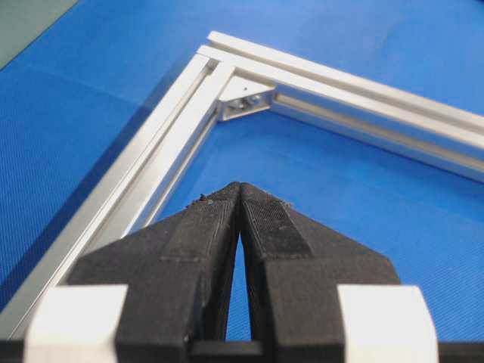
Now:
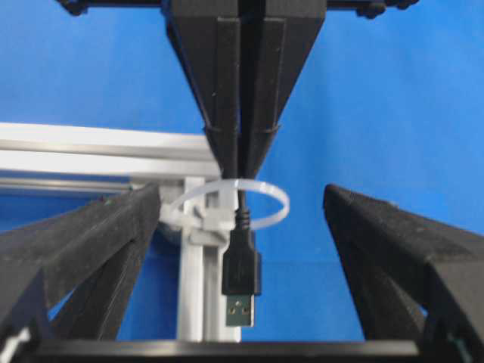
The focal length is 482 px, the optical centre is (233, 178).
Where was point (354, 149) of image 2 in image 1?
out of view
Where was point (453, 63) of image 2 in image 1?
out of view
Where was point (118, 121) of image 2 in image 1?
out of view
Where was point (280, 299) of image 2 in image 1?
out of view
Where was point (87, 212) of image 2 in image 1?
on the gripper
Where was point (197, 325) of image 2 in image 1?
out of view
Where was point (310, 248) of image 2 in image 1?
out of view
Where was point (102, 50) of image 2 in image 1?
out of view
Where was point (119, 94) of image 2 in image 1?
out of view
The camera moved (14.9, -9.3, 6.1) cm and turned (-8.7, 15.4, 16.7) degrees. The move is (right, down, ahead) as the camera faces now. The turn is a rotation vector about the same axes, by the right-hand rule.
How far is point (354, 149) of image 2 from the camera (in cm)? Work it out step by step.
Same point in image 1: out of view, so can't triangulate
Depth ≈ 32.5 cm
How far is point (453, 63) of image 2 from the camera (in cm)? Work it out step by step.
Same point in image 1: out of view, so can't triangulate
Depth ≈ 38.8 cm
